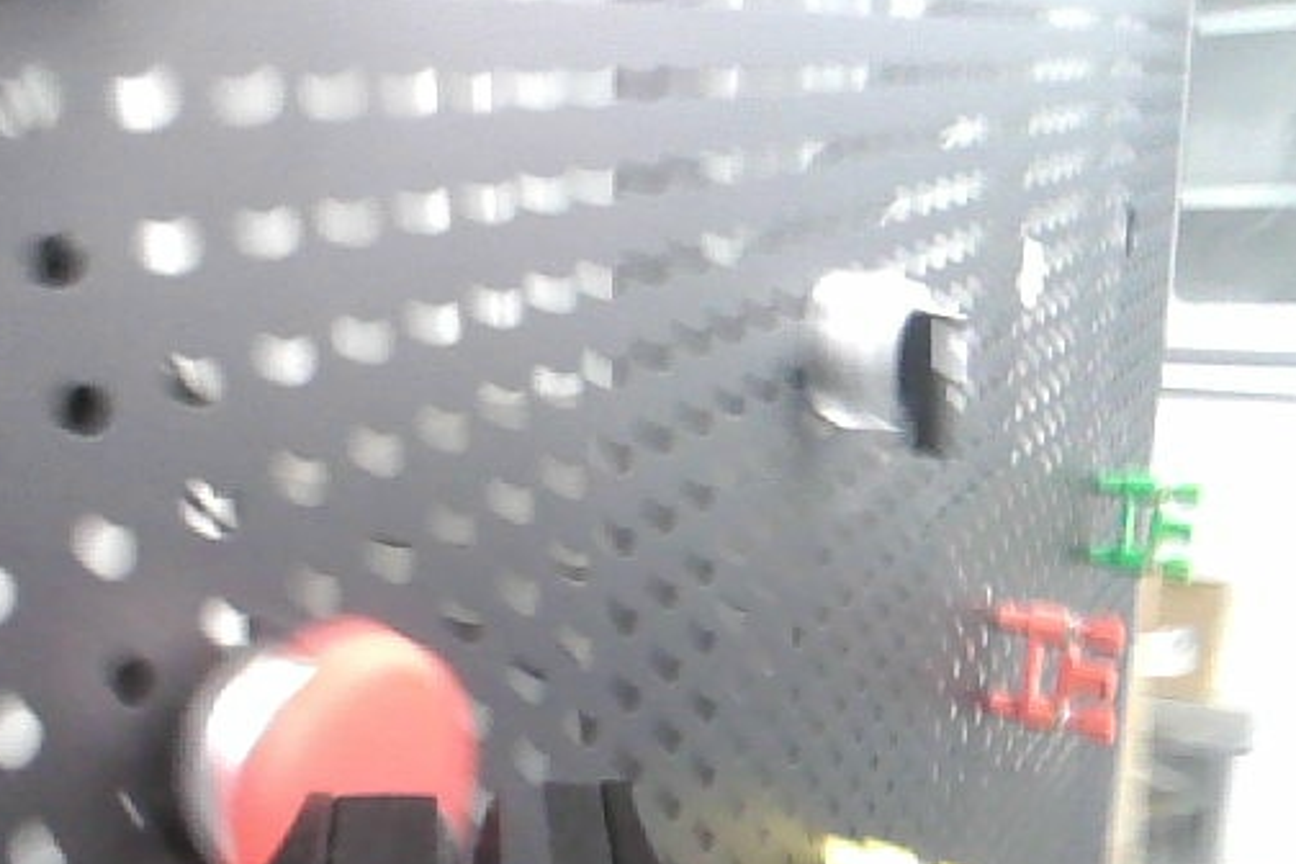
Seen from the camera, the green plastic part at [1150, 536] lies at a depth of 595 mm.
